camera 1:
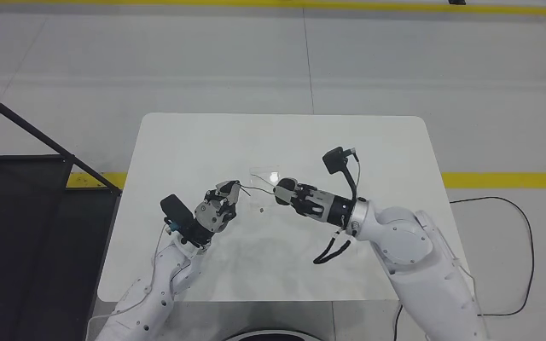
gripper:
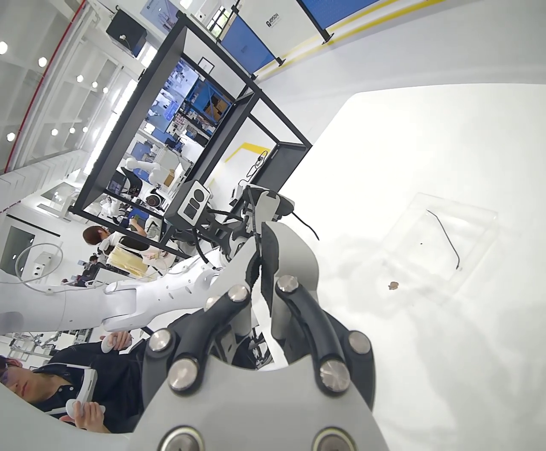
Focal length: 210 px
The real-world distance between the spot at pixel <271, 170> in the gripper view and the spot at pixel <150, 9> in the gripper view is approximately 3.924 meters.
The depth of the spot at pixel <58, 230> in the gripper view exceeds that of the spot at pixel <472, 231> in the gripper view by 3.629 meters.
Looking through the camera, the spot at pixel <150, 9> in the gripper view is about 2.865 meters away.
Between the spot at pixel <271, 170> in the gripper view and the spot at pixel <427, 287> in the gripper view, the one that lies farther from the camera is the spot at pixel <271, 170> in the gripper view.
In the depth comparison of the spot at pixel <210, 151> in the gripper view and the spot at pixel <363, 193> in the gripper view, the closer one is the spot at pixel <363, 193> in the gripper view.
